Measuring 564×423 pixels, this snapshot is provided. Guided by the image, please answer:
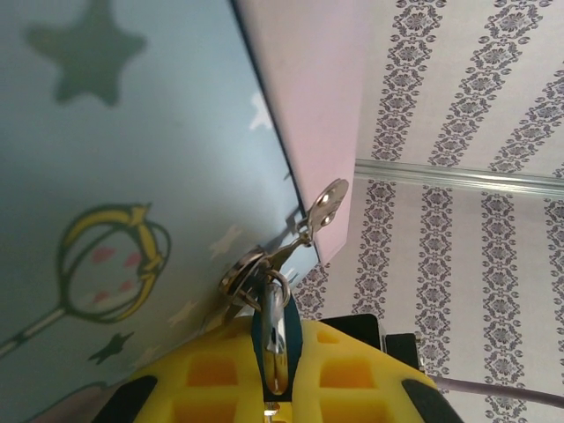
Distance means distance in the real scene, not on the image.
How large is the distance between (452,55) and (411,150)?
0.878 feet

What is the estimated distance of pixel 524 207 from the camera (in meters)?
0.802

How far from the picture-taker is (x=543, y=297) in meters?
0.718

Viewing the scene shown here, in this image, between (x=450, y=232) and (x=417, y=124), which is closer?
(x=417, y=124)

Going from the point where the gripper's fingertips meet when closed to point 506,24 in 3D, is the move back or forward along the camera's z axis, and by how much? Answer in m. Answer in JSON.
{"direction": "forward", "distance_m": 0.417}

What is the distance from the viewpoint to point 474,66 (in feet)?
1.919

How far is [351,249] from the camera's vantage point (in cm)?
82.8

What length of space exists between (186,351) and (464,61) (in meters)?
0.675

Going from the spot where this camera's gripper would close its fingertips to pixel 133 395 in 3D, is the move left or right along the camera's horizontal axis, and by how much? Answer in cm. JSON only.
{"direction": "left", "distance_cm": 2.4}

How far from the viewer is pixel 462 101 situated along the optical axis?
25.94 inches

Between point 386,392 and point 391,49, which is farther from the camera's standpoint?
point 391,49

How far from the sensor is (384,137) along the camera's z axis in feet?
2.622

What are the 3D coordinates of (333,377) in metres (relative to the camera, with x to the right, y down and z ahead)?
(0.012, 0.035, 0.074)

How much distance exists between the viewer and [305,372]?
67 millimetres

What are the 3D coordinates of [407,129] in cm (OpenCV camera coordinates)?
(28.9, -18.7, 75.8)

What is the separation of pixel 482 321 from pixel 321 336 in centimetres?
78.9

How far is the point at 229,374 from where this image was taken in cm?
7.1

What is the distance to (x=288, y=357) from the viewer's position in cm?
7.2

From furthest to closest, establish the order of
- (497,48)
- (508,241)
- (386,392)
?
(508,241), (497,48), (386,392)

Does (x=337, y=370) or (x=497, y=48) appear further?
(x=497, y=48)

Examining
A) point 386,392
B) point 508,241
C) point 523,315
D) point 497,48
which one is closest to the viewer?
point 386,392

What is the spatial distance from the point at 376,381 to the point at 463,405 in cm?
76.7

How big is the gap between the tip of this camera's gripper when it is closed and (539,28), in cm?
64.6

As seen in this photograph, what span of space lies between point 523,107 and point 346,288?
1.635 feet

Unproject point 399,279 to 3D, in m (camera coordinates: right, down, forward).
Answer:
(0.279, 0.148, 0.781)

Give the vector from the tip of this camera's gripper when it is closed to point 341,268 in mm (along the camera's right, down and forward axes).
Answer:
(152, 92, 720)

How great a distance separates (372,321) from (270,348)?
0.503ft
